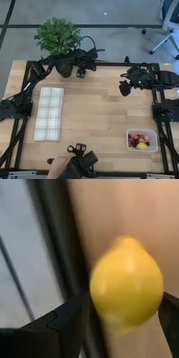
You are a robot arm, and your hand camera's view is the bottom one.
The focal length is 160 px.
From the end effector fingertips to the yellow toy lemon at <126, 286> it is 3 cm.
